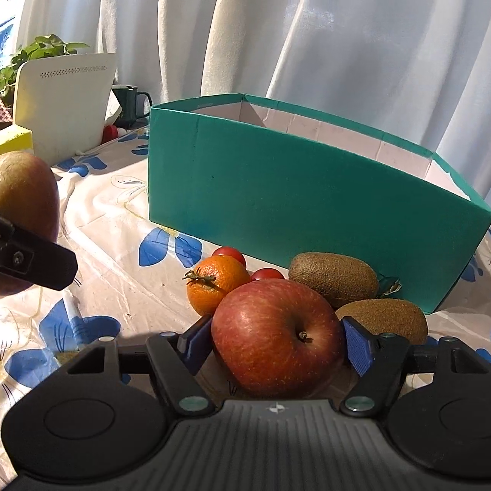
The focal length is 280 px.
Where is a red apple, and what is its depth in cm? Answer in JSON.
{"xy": [277, 340], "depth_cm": 10.5}
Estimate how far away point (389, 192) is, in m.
0.176
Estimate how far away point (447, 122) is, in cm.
42.2
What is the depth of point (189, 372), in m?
0.071
